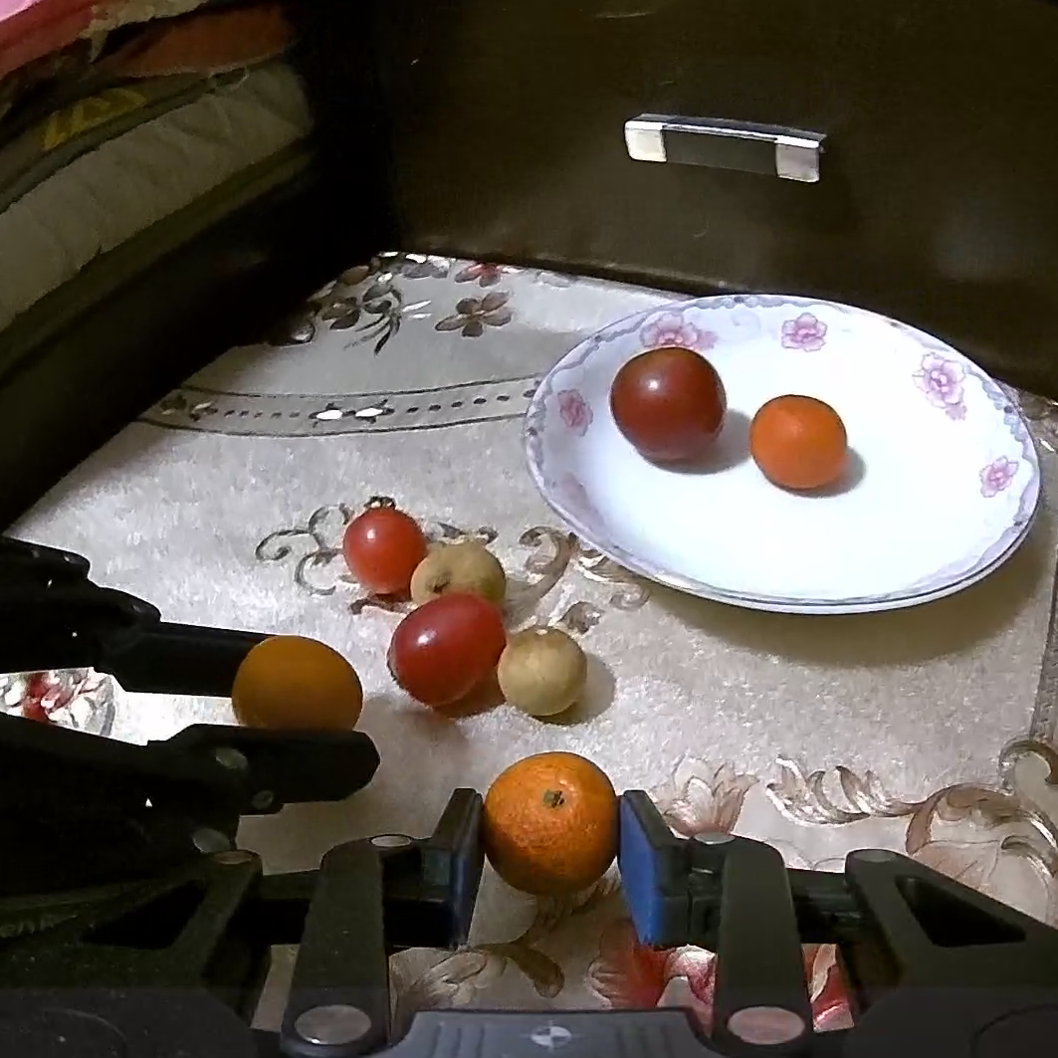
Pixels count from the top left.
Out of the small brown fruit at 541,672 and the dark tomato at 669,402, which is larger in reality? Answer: The dark tomato.
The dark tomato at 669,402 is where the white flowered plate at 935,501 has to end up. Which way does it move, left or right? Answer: Left.
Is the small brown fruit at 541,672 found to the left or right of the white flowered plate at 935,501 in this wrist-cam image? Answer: Left.
